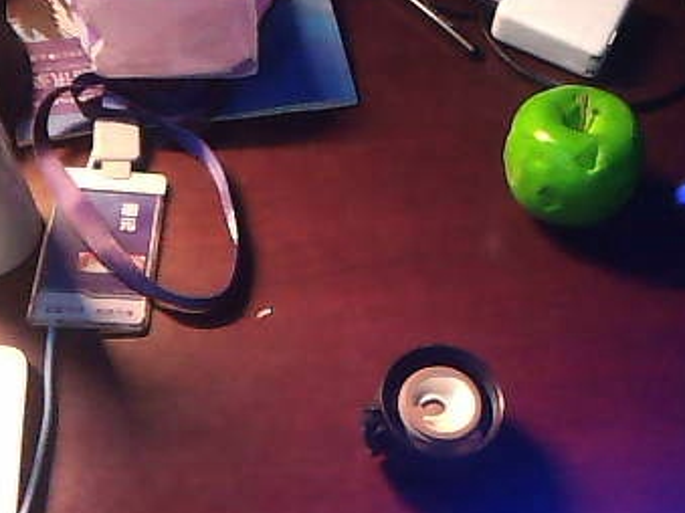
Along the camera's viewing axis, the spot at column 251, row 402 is 484 mm out.
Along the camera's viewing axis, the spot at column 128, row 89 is 582 mm out.
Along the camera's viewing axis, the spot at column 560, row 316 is 516 mm out.
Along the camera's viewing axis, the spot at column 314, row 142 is 584 mm out.
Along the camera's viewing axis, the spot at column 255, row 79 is 602 mm out.
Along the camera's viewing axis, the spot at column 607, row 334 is 510 mm out.
